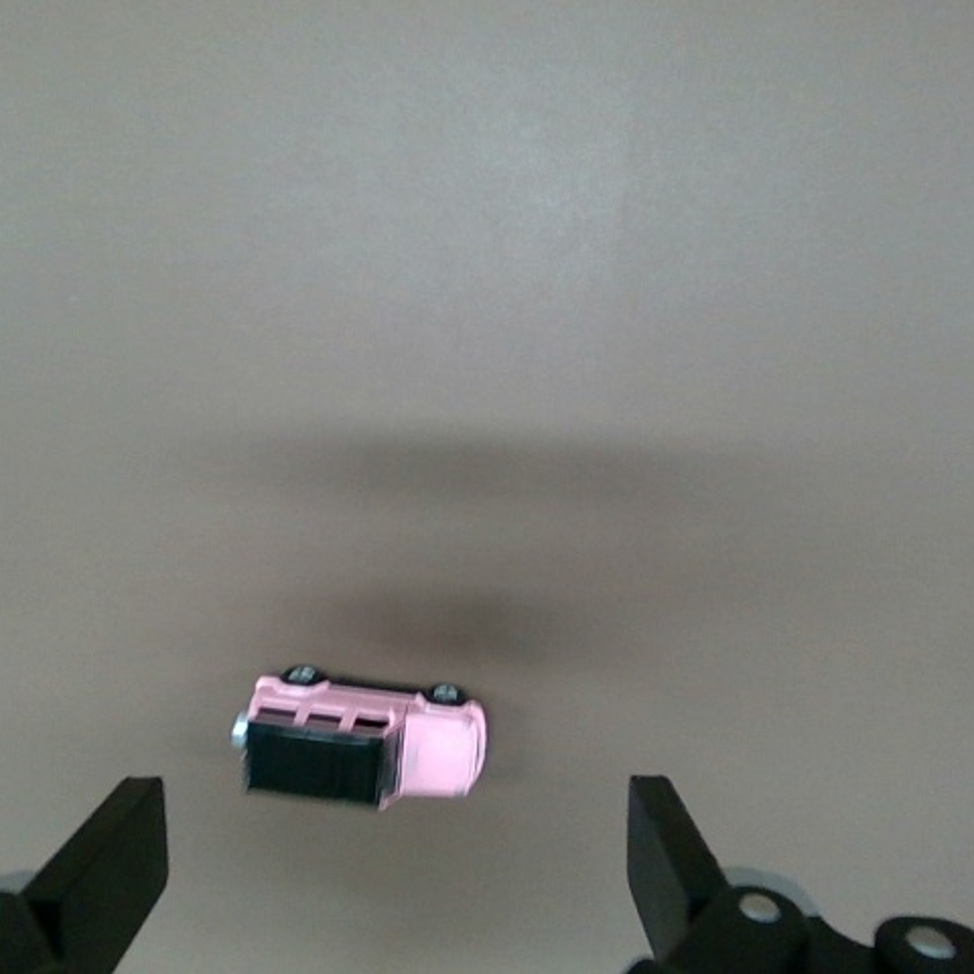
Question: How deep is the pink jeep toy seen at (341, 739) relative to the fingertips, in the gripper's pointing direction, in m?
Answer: Approx. 0.222 m

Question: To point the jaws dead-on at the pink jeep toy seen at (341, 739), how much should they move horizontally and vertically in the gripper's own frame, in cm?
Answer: Left 4.3 cm / down 7.9 cm

